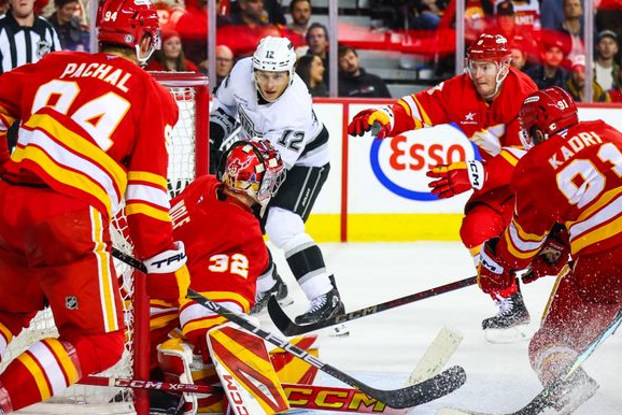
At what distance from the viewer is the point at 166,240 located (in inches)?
220

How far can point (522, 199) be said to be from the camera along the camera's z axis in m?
6.45

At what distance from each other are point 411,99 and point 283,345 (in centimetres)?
329

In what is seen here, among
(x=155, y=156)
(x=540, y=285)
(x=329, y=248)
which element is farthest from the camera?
(x=329, y=248)

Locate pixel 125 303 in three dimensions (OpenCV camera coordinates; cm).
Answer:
(-46, 24, 645)

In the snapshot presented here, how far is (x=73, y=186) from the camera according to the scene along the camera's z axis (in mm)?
5516

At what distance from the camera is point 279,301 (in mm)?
10078

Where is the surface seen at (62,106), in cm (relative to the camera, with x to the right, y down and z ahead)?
(-53, -22, 556)

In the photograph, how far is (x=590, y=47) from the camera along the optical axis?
1555 centimetres

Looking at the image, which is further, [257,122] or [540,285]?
[540,285]

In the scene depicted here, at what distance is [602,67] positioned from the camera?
15.6 m

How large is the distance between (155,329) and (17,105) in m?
1.02

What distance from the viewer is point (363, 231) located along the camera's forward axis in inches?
567

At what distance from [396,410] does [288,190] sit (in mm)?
2935

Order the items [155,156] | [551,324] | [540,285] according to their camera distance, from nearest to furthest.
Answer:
1. [155,156]
2. [551,324]
3. [540,285]

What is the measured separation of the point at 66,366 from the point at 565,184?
1554mm

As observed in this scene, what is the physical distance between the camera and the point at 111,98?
5.57 m

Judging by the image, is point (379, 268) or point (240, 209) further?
point (379, 268)

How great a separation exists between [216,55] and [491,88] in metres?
5.77

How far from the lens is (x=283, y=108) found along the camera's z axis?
9.13m

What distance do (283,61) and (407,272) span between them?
3302 millimetres

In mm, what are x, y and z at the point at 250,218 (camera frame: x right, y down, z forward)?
(-163, 30, 6906)
